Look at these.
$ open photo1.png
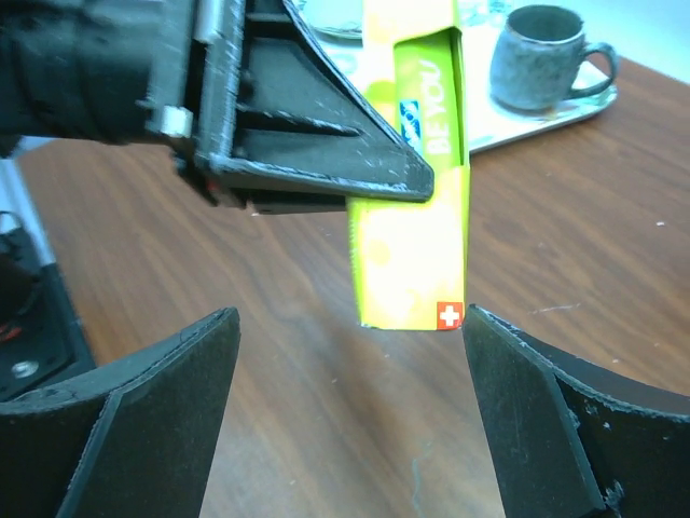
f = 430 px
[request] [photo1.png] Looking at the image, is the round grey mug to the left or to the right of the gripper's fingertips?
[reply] Right
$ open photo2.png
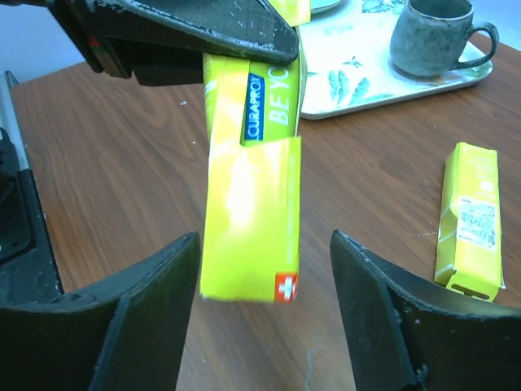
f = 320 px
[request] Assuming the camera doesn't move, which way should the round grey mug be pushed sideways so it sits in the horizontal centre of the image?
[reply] Left
